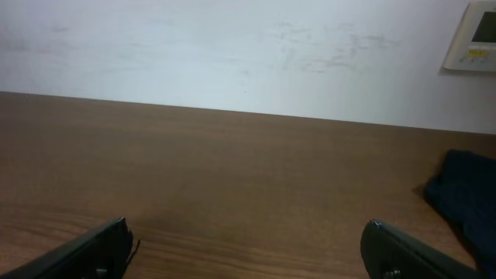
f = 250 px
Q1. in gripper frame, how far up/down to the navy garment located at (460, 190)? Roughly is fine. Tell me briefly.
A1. The gripper should go 6 in down.

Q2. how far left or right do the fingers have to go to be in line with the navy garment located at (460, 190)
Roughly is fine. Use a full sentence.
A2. The side-to-side move that centers the gripper on the navy garment located at (460, 190) is 12 in right.

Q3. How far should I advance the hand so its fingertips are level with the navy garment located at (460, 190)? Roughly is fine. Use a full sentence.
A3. The along-axis distance from the fingertips to the navy garment located at (460, 190) works out to 9 in.

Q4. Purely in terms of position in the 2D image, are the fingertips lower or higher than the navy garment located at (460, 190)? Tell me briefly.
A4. The fingertips are lower in the 2D image.

